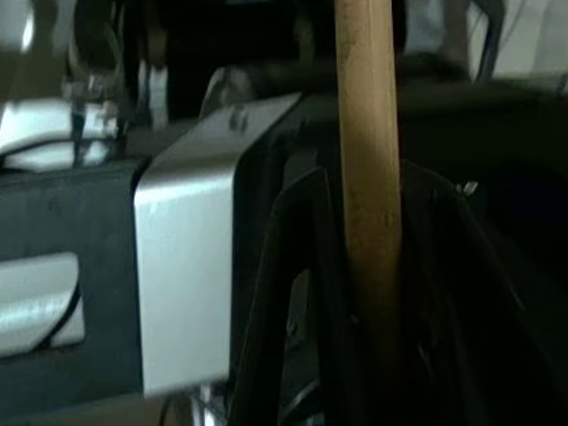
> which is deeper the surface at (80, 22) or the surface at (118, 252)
surface at (80, 22)
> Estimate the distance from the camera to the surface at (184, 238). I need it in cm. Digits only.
42.4
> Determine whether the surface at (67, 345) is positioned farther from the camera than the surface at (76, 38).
no
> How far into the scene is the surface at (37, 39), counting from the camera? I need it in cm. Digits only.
68.5
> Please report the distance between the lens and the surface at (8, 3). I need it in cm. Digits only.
66.8
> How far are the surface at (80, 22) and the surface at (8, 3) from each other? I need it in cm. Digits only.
6.5
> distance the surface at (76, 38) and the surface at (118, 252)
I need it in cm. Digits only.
35.2
